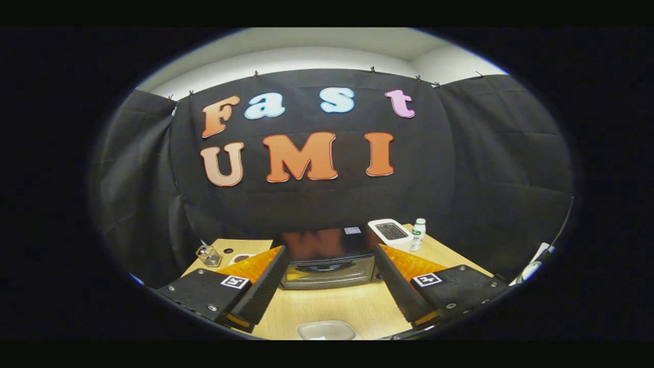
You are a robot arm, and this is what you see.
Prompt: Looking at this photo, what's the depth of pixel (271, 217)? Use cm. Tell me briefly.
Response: Looking through the camera, pixel (271, 217) is about 87.0 cm away.

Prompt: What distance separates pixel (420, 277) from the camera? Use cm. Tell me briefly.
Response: The distance from the camera to pixel (420, 277) is 7.7 cm.

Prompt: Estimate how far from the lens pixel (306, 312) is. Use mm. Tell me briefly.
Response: From the lens, pixel (306, 312) is about 358 mm away.

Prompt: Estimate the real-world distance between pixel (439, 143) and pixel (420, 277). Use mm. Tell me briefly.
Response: The segment joining pixel (439, 143) and pixel (420, 277) has a length of 1081 mm.

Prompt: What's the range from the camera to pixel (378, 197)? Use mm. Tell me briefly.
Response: From where the picture was taken, pixel (378, 197) is about 896 mm away.

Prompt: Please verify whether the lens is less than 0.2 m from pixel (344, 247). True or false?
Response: false

